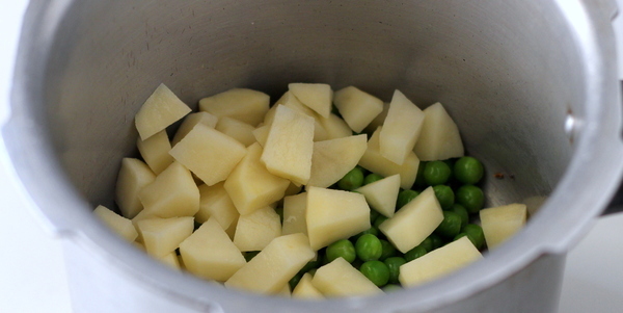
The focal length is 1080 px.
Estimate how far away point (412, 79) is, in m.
0.381
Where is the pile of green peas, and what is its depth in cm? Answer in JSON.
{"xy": [450, 229], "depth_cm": 36.3}
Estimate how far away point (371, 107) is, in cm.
37.7
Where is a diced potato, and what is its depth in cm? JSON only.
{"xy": [273, 265], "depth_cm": 32.8}
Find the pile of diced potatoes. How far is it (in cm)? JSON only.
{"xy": [291, 174], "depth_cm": 34.6}
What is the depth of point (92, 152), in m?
0.338
